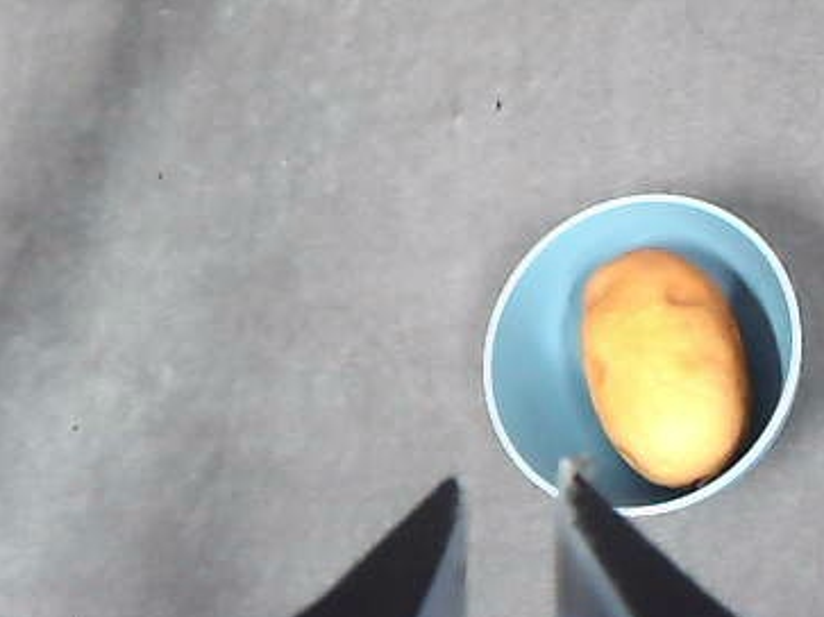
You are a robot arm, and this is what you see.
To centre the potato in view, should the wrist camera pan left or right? right
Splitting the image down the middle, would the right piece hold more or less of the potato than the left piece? more
